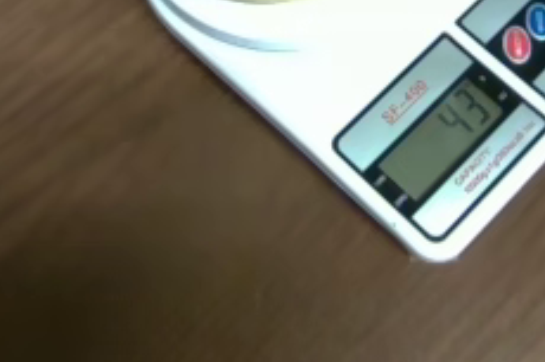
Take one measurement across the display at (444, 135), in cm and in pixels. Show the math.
Real span ≈ 5.0 cm
Opposite edges: (397, 183), (486, 94)
Span in pixels = sqrt((486 - 397)^2 + (183 - 94)^2) = 126 px
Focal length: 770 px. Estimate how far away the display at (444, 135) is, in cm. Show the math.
Distance = focal length * real span / span in pixels = 770 * 5.0 / 126 = 30.6 cm
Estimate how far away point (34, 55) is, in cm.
35.3
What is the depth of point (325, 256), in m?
0.296
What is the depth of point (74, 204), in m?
0.318
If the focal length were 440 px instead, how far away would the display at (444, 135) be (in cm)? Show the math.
Distance = focal length * real span / span in pixels = 440 * 5.0 / 126 = 17.5 cm
